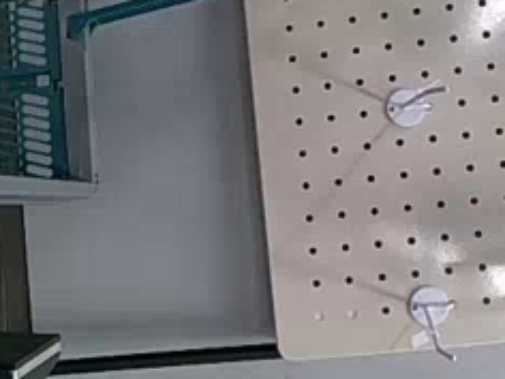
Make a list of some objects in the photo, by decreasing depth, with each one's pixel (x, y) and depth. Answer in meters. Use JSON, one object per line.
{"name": "white hook", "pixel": [407, 108], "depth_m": 0.409}
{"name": "white hook", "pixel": [429, 307], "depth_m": 0.399}

